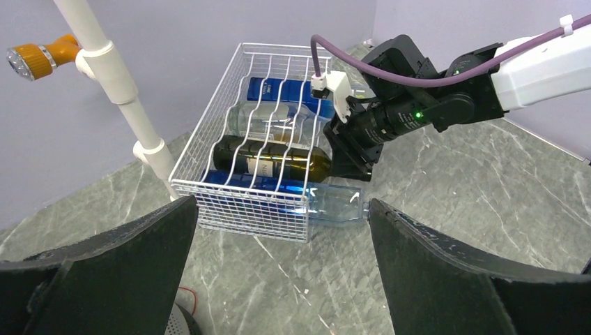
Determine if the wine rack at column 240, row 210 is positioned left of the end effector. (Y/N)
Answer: Y.
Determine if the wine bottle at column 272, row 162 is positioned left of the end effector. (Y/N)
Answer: Y.
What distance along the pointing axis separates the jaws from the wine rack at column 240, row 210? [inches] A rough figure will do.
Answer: 6 in.
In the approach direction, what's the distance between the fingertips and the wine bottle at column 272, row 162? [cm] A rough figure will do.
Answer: 25 cm.
